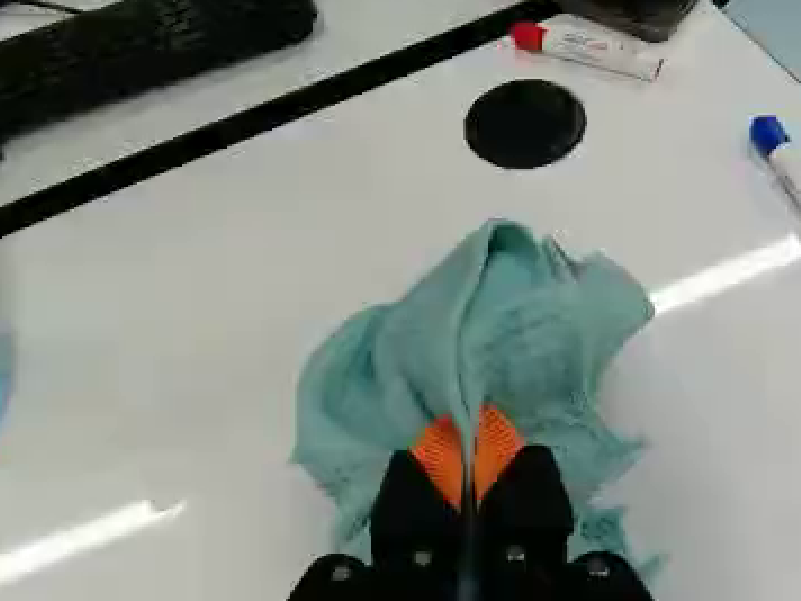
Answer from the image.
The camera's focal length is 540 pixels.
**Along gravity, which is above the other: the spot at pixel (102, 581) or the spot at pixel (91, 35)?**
spot at pixel (91, 35)

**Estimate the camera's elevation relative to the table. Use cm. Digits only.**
29.6

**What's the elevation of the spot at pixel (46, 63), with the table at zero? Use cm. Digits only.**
3.2

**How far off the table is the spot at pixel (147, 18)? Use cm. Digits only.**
2.7

